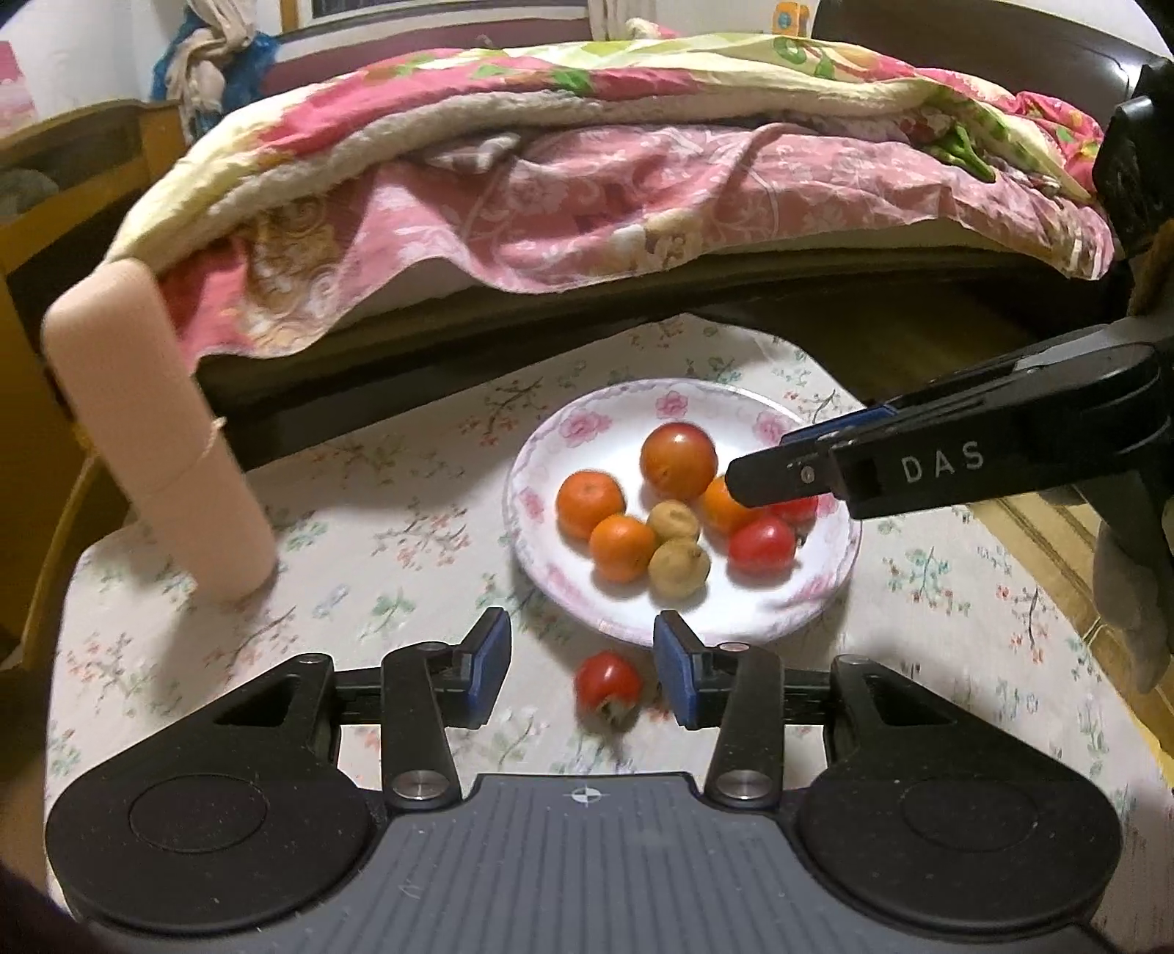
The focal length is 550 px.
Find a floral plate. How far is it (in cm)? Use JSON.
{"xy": [822, 595], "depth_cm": 22.4}
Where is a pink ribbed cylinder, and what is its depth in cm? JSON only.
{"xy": [158, 434], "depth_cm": 18.2}
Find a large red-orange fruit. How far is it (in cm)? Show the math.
Pixel: (679, 461)
Opposite edges: (651, 432), (705, 491)
Size in the image = sqrt((705 - 651)**2 + (491 - 432)**2) = 80 px
Physical size ~ 4.1 cm
Distance from the camera = focal length * physical size / size in the image = 550 * 4.1 / 80 = 28.2 cm
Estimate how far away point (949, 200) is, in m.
0.400
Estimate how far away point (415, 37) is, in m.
1.642
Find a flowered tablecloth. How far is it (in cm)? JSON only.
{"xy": [367, 529], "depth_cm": 29.9}
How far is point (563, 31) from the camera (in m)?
1.817
